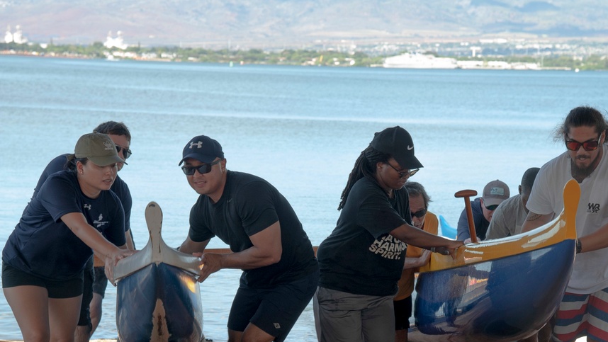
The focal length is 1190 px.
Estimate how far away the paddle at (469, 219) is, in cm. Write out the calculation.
Endpoints: (465, 189), (468, 242)
True size ≈ 35.5 cm
Size in pixels = √((468 − 465)² + (242 − 189)²) = 53 px
Depth = focal length × true size ÷ size in pixels = 1190 × 35.5 ÷ 53 = 797.1 cm
